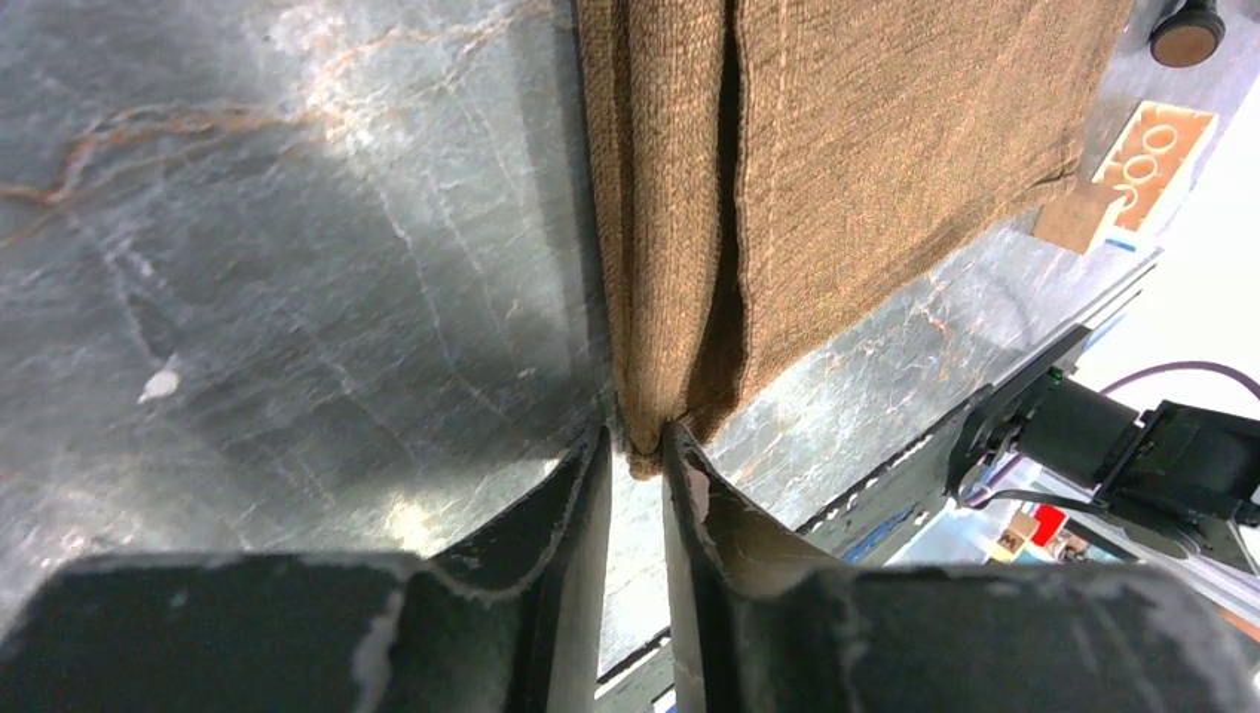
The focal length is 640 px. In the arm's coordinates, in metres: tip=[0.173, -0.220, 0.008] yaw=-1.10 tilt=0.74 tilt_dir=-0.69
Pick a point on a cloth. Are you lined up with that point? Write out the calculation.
Cloth: at (825, 132)
Spot straight below the gripper: (630, 437)
Offset right in the picture ≈ 0.056 m
Offset up in the picture ≈ 0.059 m
Picture right, in the arm's axes = (cos(yaw), sin(yaw)) = (cos(-1.10), sin(-1.10)) = (0.454, -0.891)
Picture up, in the arm's axes = (-sin(yaw), cos(yaw)) = (0.891, 0.454)
Move = offset right · picture right + offset up · picture up = 0.056 · (0.454, -0.891) + 0.059 · (0.891, 0.454) = (0.078, -0.023) m
Goal = tip + move = (0.173, -0.220) + (0.078, -0.023) = (0.251, -0.243) m
Length of the move = √(0.078² + (-0.023)²) = 0.081 m
Lined up (within 0.02 m)? 0.081 ≥ 0.02, so no
